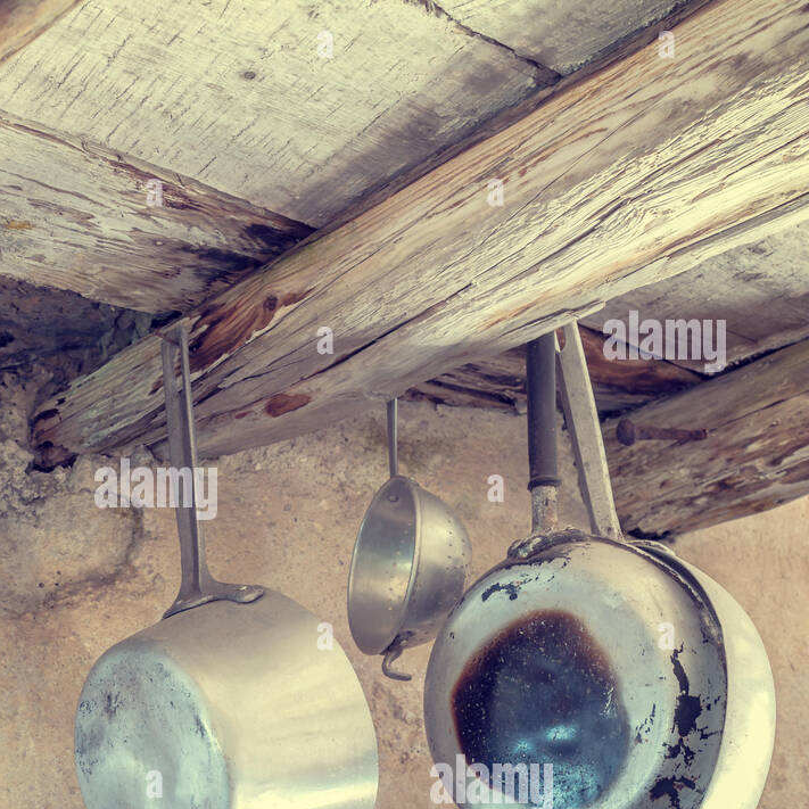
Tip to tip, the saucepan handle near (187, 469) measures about 19.3 cm.
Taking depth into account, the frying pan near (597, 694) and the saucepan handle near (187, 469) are 32.6 cm apart.
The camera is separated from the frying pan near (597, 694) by 117.4 cm.
